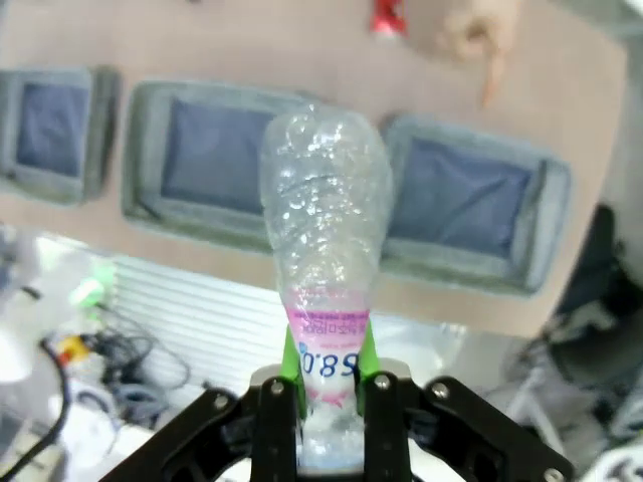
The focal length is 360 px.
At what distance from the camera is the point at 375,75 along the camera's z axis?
1.585ft

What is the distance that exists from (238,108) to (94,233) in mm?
352

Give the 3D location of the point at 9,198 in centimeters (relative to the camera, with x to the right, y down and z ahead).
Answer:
(-64.9, -10.9, 56.5)

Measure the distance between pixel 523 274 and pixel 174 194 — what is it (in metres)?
0.572

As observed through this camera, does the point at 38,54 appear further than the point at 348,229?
Yes

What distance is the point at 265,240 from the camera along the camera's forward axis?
553 millimetres

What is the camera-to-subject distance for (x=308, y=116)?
128 millimetres

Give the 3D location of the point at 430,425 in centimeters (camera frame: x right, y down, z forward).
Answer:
(3.2, 5.1, 9.5)

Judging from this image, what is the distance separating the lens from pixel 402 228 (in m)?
0.552

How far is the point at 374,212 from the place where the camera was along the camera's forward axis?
0.413ft

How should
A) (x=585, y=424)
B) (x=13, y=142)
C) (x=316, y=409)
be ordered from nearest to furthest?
(x=316, y=409), (x=13, y=142), (x=585, y=424)

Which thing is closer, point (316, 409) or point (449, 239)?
point (316, 409)

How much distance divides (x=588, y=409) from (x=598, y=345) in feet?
5.367

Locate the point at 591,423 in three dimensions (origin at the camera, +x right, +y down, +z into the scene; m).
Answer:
(2.034, 1.295, 1.980)

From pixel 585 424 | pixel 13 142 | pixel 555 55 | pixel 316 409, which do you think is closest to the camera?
pixel 316 409

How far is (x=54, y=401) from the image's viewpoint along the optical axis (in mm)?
841

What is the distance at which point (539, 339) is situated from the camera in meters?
1.692

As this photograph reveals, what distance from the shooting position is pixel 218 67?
48.4cm

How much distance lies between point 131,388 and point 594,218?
1553mm

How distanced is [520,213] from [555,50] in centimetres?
28.4

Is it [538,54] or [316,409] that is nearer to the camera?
[316,409]

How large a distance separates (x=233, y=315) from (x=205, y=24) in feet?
1.937

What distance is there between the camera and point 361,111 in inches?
19.80
